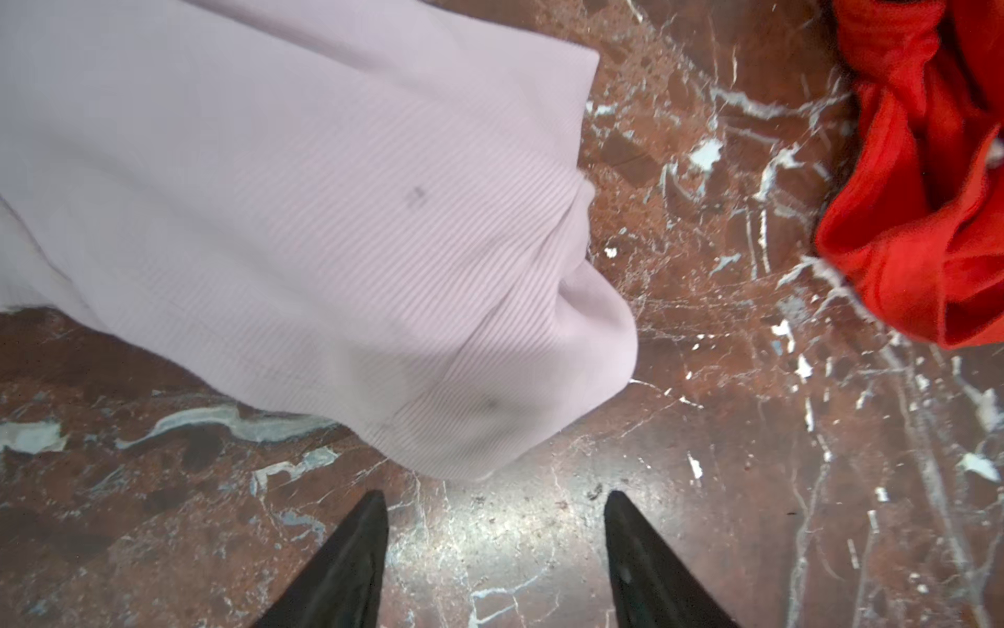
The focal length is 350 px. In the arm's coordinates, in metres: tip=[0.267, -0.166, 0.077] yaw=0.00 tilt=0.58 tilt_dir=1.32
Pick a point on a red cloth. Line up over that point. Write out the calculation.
Red cloth: pixel (911, 227)
Where the gripper would land: (480, 467)
Error right in the picture ≈ 0.207 m
Error up in the picture ≈ 0.094 m
Picture right, in the arm's axes = (cos(yaw), sin(yaw)) = (cos(0.00), sin(0.00)) = (1.000, 0.000)
Picture up, in the arm's axes = (-sin(yaw), cos(yaw)) = (0.000, 1.000)
Move = error right * picture right + error up * picture up = 0.207 * (1.000, 0.000) + 0.094 * (0.000, 1.000) = (0.207, 0.094) m
Target = tip + move = (0.267, -0.166) + (0.207, 0.094) = (0.474, -0.072) m
Distance to move = sqrt(0.207^2 + 0.094^2) = 0.227 m
Lined up to begin with (within 0.02 m)? 0.227 >= 0.02, so no
